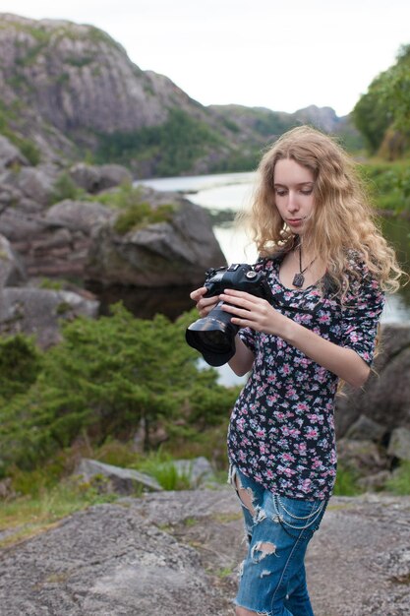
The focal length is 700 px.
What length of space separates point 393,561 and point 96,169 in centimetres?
5635

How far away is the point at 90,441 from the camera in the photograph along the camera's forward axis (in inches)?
316

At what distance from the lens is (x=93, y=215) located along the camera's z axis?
1419 inches

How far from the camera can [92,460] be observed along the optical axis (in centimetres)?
639

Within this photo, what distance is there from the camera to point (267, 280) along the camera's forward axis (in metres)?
2.41

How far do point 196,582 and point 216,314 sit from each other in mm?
1923

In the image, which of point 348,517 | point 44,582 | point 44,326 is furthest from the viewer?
point 44,326

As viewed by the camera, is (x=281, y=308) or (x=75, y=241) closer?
(x=281, y=308)

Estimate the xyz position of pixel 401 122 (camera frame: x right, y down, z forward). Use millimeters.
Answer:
(1838, -1732, 6582)

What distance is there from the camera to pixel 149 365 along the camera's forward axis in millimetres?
8789

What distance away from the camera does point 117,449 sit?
23.3 ft

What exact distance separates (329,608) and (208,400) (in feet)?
17.3

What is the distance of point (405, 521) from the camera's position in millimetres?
4219

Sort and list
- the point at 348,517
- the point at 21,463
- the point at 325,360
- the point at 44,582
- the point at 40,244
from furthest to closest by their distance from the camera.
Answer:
the point at 40,244
the point at 21,463
the point at 348,517
the point at 44,582
the point at 325,360

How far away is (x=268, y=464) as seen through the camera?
2.28 m

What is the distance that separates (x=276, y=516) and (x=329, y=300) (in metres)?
0.70

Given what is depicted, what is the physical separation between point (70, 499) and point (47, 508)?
1.41 ft

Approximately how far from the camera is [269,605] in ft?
7.43

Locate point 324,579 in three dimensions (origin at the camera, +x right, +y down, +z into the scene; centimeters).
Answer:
(61, 138, 360)

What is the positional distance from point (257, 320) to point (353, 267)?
389mm

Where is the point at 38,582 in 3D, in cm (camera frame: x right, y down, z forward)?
(-81, 134, 344)

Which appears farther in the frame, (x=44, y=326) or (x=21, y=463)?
(x=44, y=326)

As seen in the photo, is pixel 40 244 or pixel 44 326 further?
pixel 40 244
